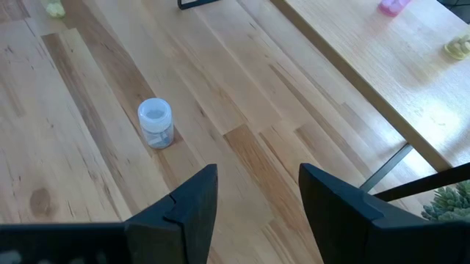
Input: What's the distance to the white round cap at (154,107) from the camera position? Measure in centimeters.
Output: 23.9 centimeters
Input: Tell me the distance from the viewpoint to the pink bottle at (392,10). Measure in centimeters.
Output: 24.3 centimeters
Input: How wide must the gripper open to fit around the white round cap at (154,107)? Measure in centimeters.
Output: 3.1 centimeters
